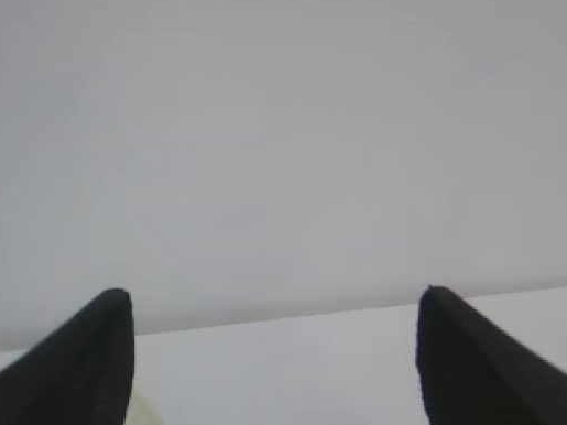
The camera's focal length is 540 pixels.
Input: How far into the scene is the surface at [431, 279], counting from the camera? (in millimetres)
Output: Approximately 588 mm.
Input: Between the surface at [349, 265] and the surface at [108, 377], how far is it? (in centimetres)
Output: About 43.7 cm apart.
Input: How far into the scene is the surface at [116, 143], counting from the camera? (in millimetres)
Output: 368 mm.
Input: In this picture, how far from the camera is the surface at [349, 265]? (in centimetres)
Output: Depth: 53.0 cm.
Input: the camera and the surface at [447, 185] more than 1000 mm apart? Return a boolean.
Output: False
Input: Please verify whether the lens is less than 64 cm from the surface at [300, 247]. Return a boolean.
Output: True
